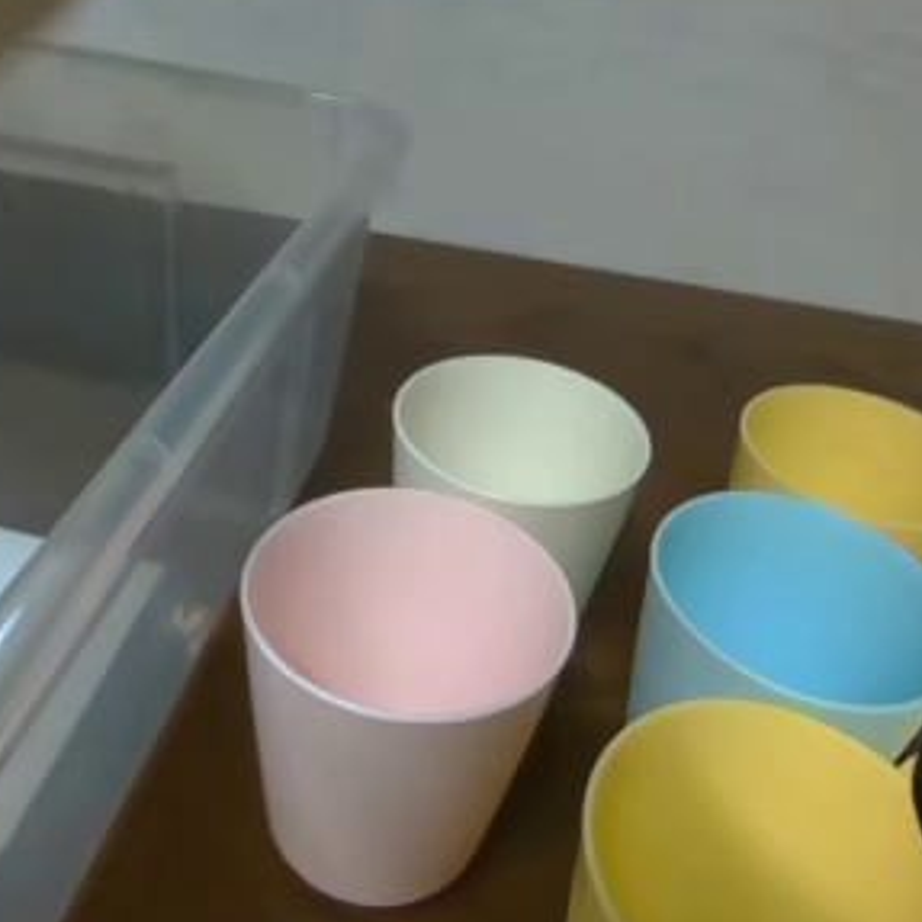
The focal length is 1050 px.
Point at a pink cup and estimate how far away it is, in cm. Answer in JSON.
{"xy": [409, 618], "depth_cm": 28.3}
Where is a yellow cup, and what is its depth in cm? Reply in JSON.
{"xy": [840, 448], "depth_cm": 35.1}
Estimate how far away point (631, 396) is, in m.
0.503
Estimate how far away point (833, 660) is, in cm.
29.1
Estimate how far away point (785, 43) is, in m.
0.546
